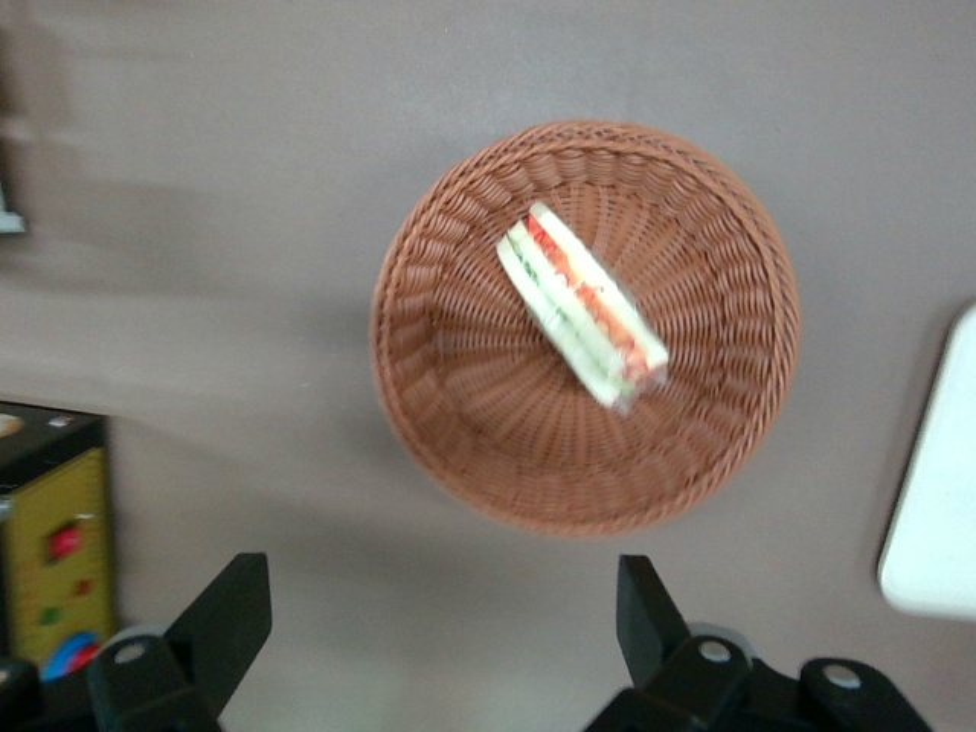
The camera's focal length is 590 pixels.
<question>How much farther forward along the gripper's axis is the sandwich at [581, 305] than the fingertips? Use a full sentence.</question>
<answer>The approach-axis offset between the TCP and the sandwich at [581, 305] is 20.7 centimetres.</answer>
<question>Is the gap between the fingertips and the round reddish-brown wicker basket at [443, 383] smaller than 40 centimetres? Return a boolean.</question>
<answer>true</answer>
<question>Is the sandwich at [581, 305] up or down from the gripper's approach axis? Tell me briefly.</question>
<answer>Go up.</answer>
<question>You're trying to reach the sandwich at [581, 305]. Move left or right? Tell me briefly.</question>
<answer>Measured against the claw, the sandwich at [581, 305] lies right.</answer>
